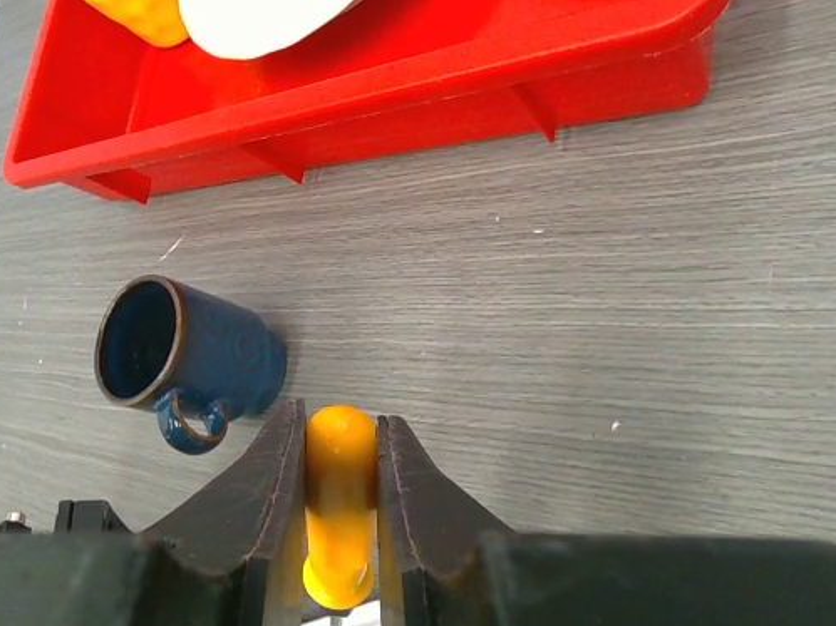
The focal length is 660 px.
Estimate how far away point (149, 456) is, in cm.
40.4
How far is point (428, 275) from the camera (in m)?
0.314
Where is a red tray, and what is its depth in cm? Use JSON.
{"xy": [486, 62], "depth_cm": 22.6}
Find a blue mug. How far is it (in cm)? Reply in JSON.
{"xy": [190, 354], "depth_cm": 29.3}
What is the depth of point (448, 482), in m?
0.099
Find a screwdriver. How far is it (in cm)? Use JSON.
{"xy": [339, 523], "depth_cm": 13.2}
